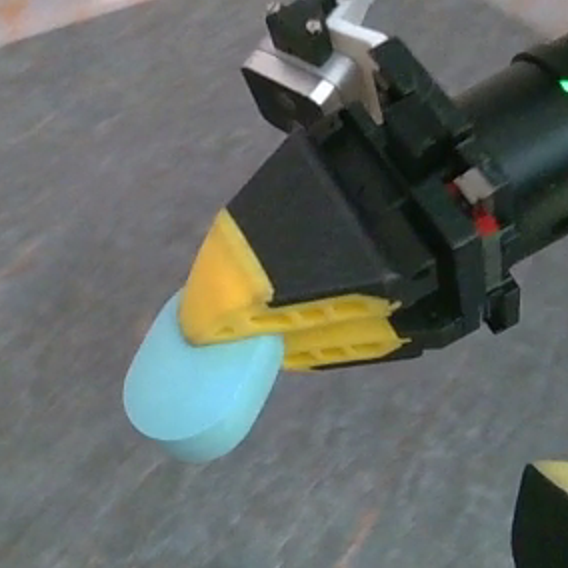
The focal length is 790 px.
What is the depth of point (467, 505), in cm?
41.6
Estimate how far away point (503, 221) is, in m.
0.218
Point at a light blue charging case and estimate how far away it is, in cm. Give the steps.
Location: (203, 385)
Opposite edges: (136, 354), (260, 411)
Size in pixels = √((260 − 136)² + (411 − 354)²) = 136 px
Real size ≈ 4.4 cm
Distance = focal length × real size ÷ size in pixels = 790 × 4.4 ÷ 136 = 25.6 cm
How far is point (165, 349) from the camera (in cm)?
25.2
